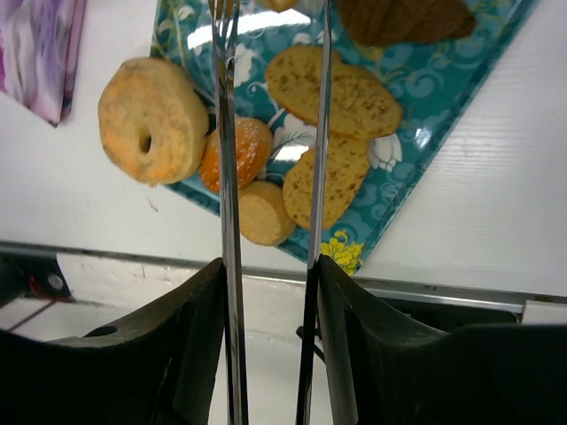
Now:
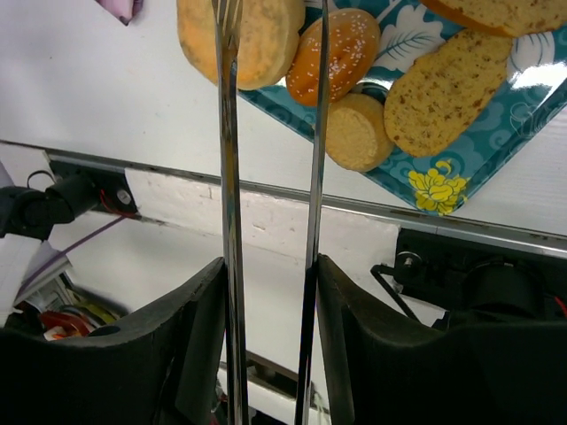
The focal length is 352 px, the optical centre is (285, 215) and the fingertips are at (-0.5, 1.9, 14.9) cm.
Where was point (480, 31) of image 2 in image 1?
[341, 135]
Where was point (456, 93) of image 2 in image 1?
[335, 179]
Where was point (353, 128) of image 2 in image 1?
[259, 211]
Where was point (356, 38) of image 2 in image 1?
[249, 141]
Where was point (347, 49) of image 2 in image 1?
[243, 150]
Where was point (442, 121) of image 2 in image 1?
[328, 201]
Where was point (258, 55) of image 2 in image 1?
[170, 157]
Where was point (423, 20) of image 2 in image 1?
[304, 124]
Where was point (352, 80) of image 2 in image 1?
[252, 172]
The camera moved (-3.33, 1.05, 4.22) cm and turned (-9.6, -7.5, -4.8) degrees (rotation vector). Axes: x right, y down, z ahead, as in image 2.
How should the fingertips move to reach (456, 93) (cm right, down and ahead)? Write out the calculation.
In image 1: (335, 179)
Lens distortion: small
Without the rotation = (335, 179) rotated by (9.6, 7.5, 4.8) degrees = (391, 122)
Disparity in x = 391 - 456 = -65 px
Pixels from centre = 391 - 285 = 106 px
Depth = (focal length * move right - pixels from centre * move ahead) / disparity = (352 * (-3.33) - 106 * 4.22) / (-65) = (-1172.16 - 447.32) / (-65) = -1619.48 / (-65) = 24.9 cm
Right of the camera ≈ 12.3 cm
Down from the camera ≈ -8.7 cm
From the fingertips = (right, down, depth) - fingertips = (12.3, -8.7, 24.9) - (-0.5, 1.9, 14.9) = (12.8, -10.6, 10.0) cm
Would closing now pinch that exact spot? no
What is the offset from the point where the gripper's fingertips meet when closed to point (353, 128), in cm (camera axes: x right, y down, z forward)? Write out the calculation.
In image 1: (259, 211)
Lens distortion: small
Without the rotation = (259, 211) rotated by (9.6, 7.5, 4.8) degrees = (308, 151)
Disparity in x = 308 - 353 = -45 px
Pixels from centre = 308 - 285 = 23 px
Depth = (focal length * move right - pixels from centre * move ahead) / disparity = (352 * (-3.33) - 23 * 4.22) / (-45) = (-1172.16 - 97.06) / (-45) = -1269.22 / (-45) = 28.2 cm
Right of the camera = (x - centre x) * depth / focal length = (353 - 285) * 28.2 / 352 = 5.4 cm
Down from the camera = (y - centre y) * depth / focal length = (128 - 215) * 28.2 / 352 = -7.0 cm
From the fingertips = (right, down, depth) - fingertips = (5.4, -7.0, 28.2) - (-0.5, 1.9, 14.9) = (5.9, -8.9, 13.3) cm
Would closing now pinch that exact spot? no
